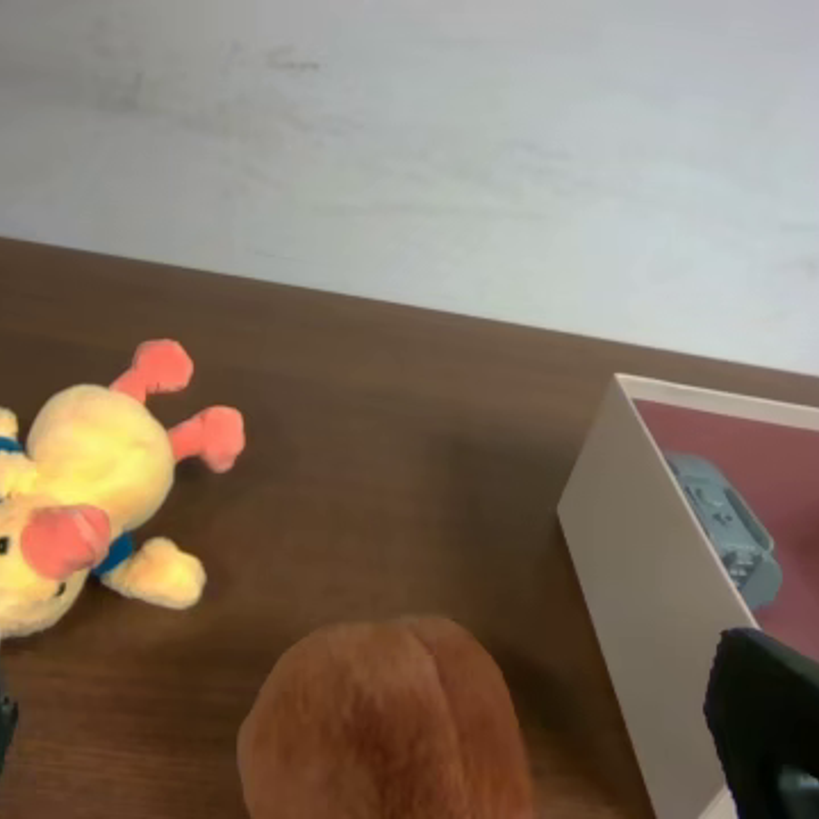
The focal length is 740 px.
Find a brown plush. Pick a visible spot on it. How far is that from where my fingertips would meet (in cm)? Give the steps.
Where the fingertips would meet: at (359, 673), depth ≈ 9.5 cm
Brown plush: at (381, 735), depth ≈ 18.8 cm
Forward = object depth − fingertip depth = 18.8 − 9.5 = 9.3 cm
Right of the fingertips ≈ 0.5 cm
Down from the fingertips ≈ 4.9 cm
Straight-line distance = √(forward² + right² + down²) = √(9.3² + 0.5² + 4.9²) = 10.5 cm
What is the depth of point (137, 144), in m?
0.562
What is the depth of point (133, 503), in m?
0.303
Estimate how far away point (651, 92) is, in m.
0.551
